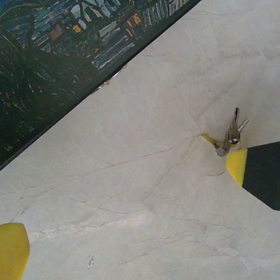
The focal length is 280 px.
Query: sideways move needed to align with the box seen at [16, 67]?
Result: Maybe 2.4 in left.
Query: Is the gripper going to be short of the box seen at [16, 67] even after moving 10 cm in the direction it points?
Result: no
